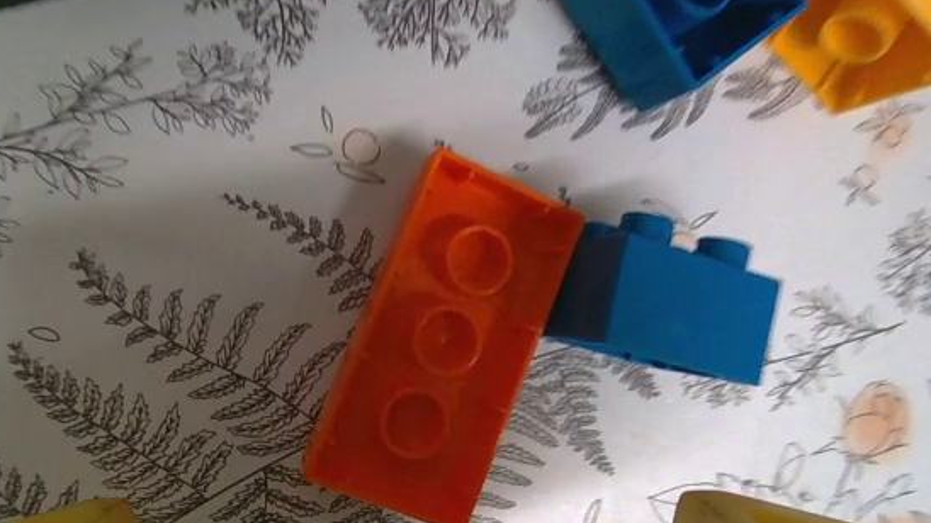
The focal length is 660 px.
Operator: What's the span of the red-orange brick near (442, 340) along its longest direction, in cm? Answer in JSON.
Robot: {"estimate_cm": 6.3}
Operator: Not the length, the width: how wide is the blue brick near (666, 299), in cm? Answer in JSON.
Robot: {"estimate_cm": 2.0}
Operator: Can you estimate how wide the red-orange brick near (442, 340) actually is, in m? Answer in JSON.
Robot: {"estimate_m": 0.032}
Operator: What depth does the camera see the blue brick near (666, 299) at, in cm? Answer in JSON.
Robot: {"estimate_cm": 11.0}
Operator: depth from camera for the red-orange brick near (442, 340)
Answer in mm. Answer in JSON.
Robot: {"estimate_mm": 122}
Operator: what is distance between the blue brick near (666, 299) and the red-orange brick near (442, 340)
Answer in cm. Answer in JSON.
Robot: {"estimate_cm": 3.9}
